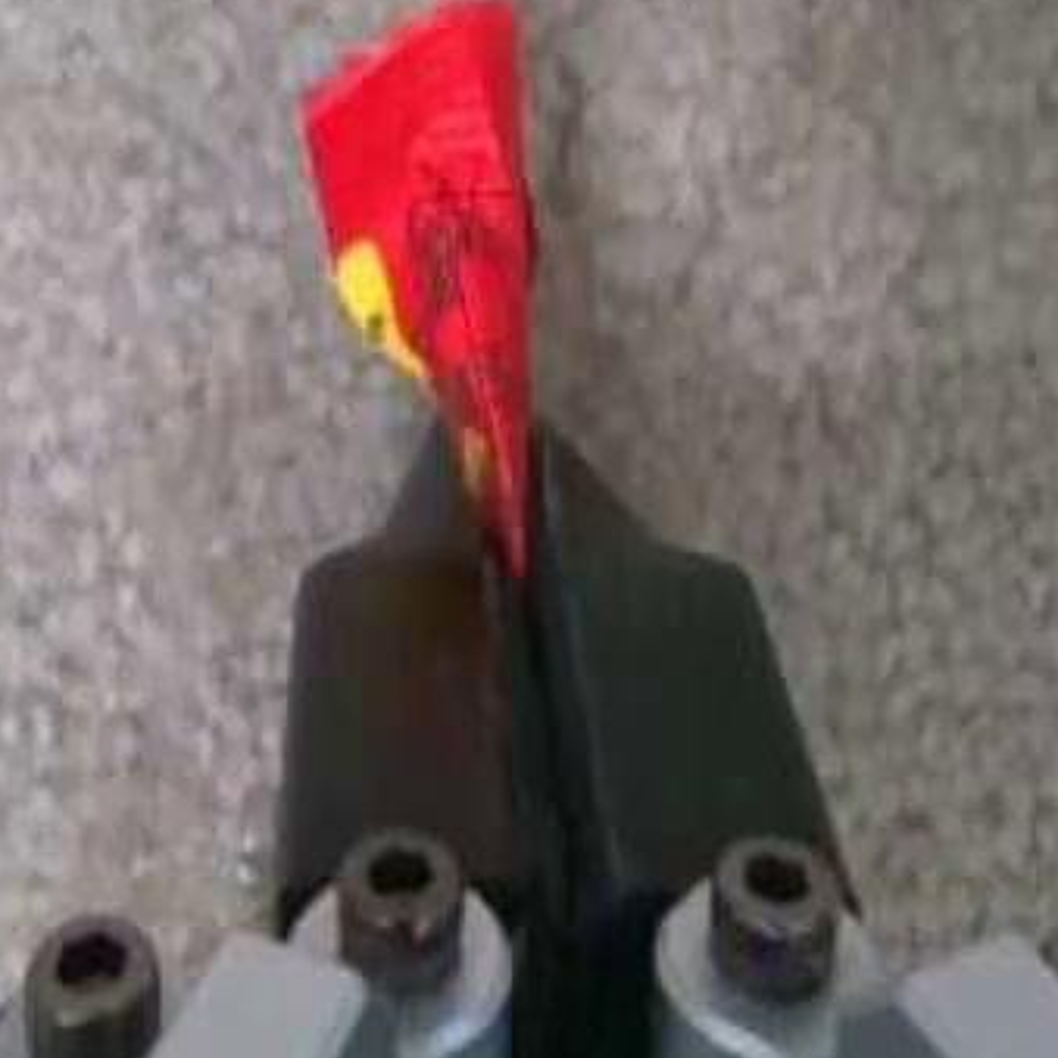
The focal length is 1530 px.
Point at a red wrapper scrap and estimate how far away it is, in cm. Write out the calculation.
Position in the image: (441, 241)
Edges: (337, 296), (533, 282)
Size in pixels = sqrt((533 - 337)**2 + (296 - 282)**2) = 196 px
Physical size ~ 1.6 cm
Depth = focal length * physical size / size in pixels = 1530 * 1.6 / 196 = 12.5 cm
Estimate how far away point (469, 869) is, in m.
0.095
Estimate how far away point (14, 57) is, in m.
0.133
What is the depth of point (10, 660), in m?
0.135
